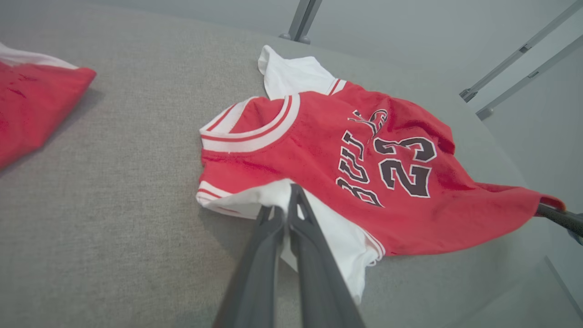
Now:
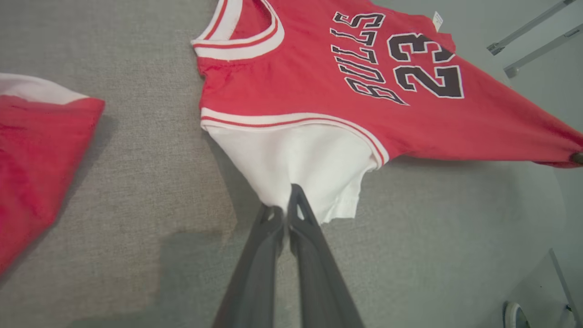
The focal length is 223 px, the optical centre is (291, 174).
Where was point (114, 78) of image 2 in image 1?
[109, 70]
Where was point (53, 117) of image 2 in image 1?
[58, 76]
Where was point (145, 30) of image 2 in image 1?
[139, 47]
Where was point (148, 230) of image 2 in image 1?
[108, 164]
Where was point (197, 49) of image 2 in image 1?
moved
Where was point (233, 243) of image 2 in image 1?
[176, 183]
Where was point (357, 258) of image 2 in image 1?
hidden
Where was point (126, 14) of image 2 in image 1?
[127, 38]
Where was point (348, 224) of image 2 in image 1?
hidden
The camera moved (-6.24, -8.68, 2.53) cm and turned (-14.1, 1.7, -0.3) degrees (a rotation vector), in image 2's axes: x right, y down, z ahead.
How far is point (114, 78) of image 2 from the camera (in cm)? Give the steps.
Match in image 1: (109, 70)
Lens distortion: too large to triangulate
Depth: about 15.4 cm
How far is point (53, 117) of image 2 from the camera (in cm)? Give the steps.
Match in image 1: (58, 76)
Lens distortion: too large to triangulate
Depth: about 11.1 cm
